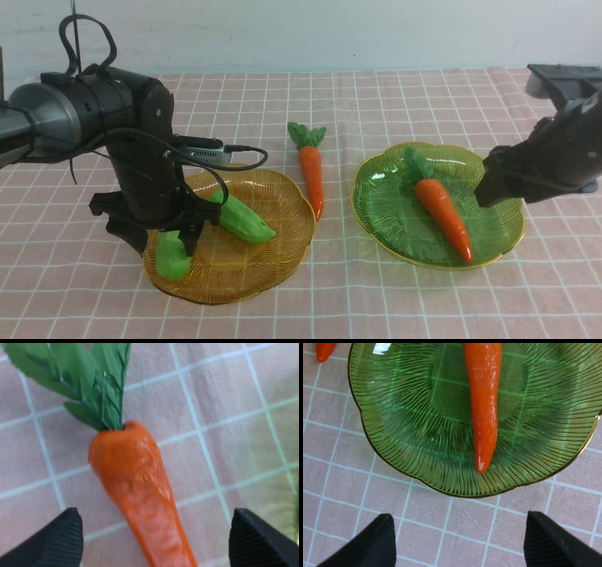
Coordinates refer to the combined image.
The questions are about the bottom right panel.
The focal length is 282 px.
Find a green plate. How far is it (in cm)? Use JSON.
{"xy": [400, 420], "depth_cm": 30.9}
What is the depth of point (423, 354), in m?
0.313
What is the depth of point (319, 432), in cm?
33.3
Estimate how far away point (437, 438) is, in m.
0.308
